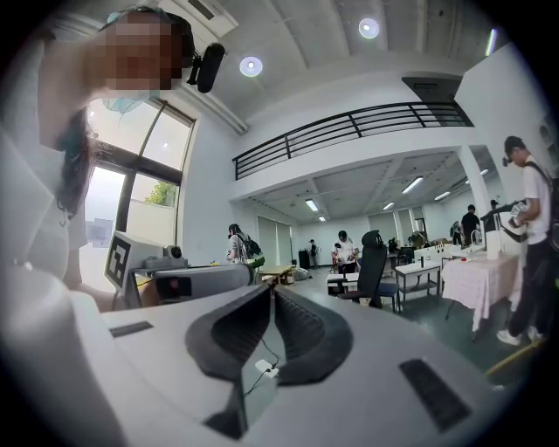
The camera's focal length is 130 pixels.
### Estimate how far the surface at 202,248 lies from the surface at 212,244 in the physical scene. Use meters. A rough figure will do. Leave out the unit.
0.26

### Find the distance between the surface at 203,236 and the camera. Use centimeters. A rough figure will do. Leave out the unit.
240

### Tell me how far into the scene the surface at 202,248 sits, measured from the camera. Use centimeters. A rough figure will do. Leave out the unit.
234

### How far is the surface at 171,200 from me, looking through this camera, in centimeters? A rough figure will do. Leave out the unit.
222

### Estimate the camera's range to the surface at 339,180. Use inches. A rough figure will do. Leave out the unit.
119

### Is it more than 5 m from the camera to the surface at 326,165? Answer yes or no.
No

